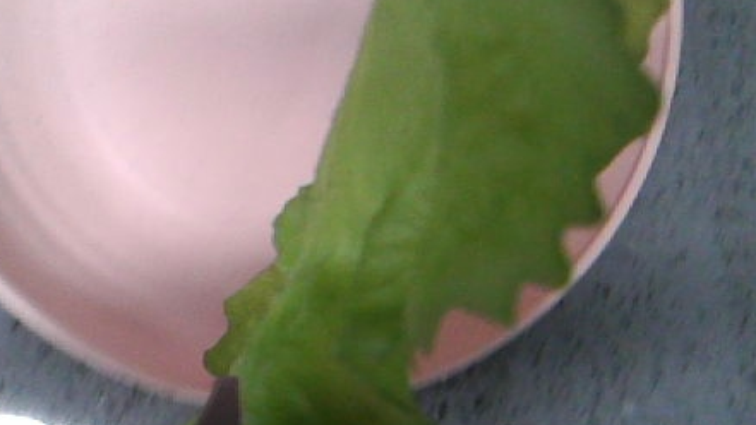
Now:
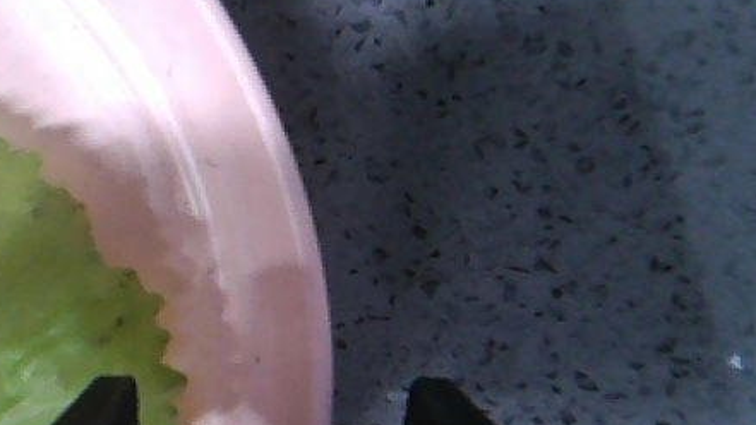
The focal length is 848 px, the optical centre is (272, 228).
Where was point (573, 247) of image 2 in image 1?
[754, 84]
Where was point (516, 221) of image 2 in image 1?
[727, 63]
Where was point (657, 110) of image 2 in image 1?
out of view
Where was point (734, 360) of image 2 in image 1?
out of view
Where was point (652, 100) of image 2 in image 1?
out of view
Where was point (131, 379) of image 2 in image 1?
on the gripper
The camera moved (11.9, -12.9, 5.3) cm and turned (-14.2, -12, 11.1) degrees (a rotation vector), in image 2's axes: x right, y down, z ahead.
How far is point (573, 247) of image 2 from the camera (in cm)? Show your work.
Same point in image 1: (754, 84)
Lens distortion: small
Without the rotation = (754, 84) rotated by (14.2, 12, -11.1) degrees = (1021, -333)
Disparity in y = -333 - 247 = -580 px
Pixels from centre = -333 - 228 = -561 px
Depth = (focal length * move down - pixels from centre * move ahead) / disparity = (848 * (-12.9) - (-561) * 5.3) / (-580) = (-10939.2 - (-2973.3)) / (-580) = -7965.9 / (-580) = 13.7 cm
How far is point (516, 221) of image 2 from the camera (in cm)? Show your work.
Same point in image 1: (727, 63)
Lens distortion: small
Without the rotation = (727, 63) rotated by (14.2, 12, -11.1) degrees = (981, -352)
Disparity in y = -352 - 221 = -573 px
Pixels from centre = -352 - 228 = -580 px
Depth = (focal length * move down - pixels from centre * move ahead) / disparity = (848 * (-12.9) - (-580) * 5.3) / (-573) = (-10939.2 - (-3074)) / (-573) = -7865.2 / (-573) = 13.7 cm
